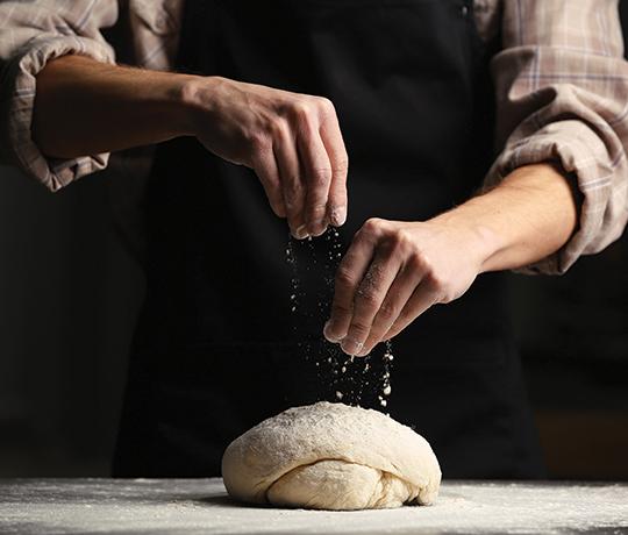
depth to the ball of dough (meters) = 1.60
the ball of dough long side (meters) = 0.18
